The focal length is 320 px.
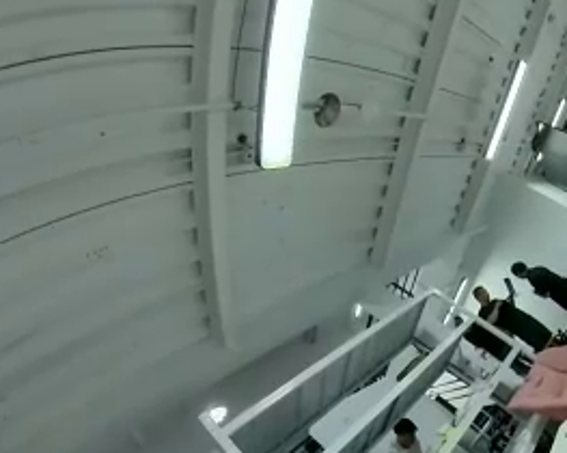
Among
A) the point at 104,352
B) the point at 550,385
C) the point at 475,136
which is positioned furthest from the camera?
the point at 475,136

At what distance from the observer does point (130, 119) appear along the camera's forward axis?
171.2cm

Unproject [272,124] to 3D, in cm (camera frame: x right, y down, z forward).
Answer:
(-6.6, -52.0, 177.0)

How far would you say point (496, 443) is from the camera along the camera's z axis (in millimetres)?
1699

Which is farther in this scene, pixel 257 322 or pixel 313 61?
pixel 257 322

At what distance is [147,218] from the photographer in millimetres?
1963

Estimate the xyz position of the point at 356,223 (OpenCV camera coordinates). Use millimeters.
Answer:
(698, -48, 3189)

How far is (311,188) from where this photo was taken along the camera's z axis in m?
2.665

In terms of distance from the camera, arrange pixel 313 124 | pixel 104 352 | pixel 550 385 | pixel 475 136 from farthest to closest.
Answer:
pixel 475 136 → pixel 313 124 → pixel 104 352 → pixel 550 385

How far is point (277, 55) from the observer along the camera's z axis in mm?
1606

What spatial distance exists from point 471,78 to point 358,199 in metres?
1.926

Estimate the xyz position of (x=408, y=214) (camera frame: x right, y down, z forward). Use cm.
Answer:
(142.7, -19.2, 369.4)

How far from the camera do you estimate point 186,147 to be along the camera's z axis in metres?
1.947

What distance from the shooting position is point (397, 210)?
3188 millimetres

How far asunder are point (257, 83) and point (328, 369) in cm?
174.2

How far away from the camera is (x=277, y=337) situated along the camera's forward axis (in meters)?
2.674

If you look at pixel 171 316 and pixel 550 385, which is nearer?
pixel 550 385

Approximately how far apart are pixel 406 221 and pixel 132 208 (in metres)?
2.909

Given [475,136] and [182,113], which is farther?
[475,136]

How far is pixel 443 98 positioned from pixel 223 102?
7.909ft

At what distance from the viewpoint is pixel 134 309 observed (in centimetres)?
208.0

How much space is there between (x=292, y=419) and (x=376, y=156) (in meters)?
2.306

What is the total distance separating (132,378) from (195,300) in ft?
2.308
